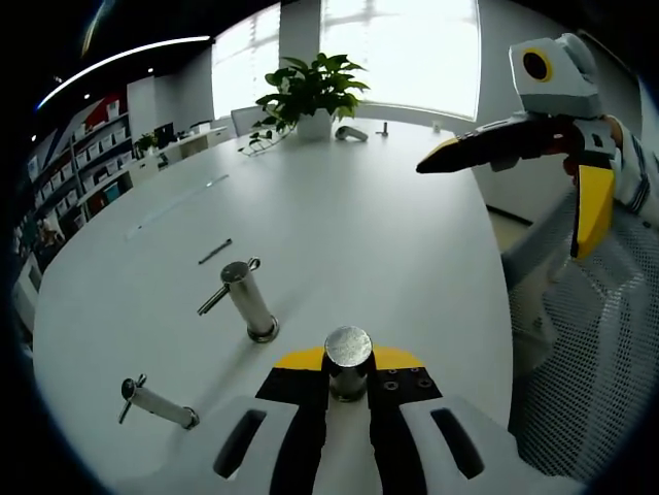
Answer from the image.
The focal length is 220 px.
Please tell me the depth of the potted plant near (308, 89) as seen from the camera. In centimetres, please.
Looks like 60.8 cm.
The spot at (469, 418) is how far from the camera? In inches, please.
Maybe 1.8 in.
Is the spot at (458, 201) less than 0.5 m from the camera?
Yes
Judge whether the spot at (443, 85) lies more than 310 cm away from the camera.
No
